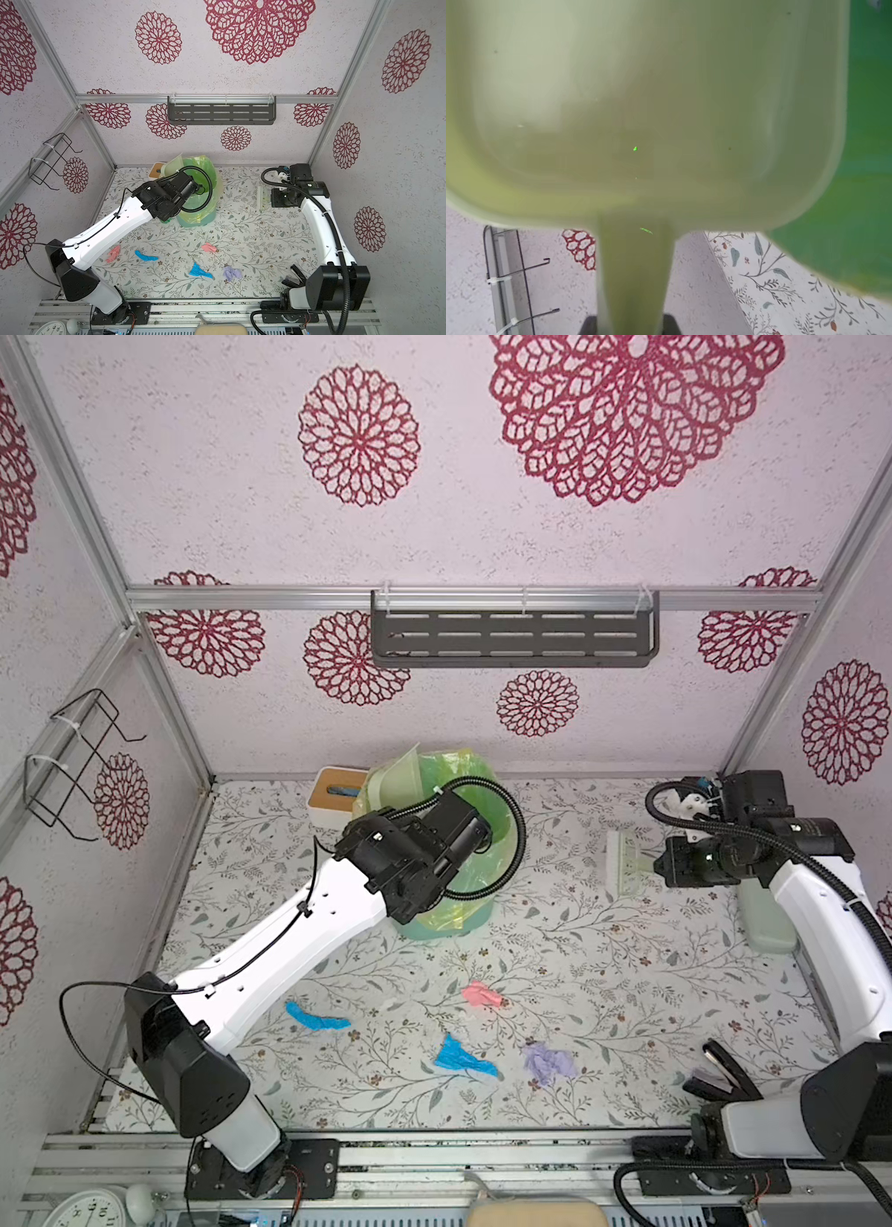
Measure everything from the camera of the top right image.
> Which gripper-frame move puts the fingers right at the pale green plastic dustpan located at (620, 37)? Use cm.
0.1 left, then 8.0 up, then 3.1 forward
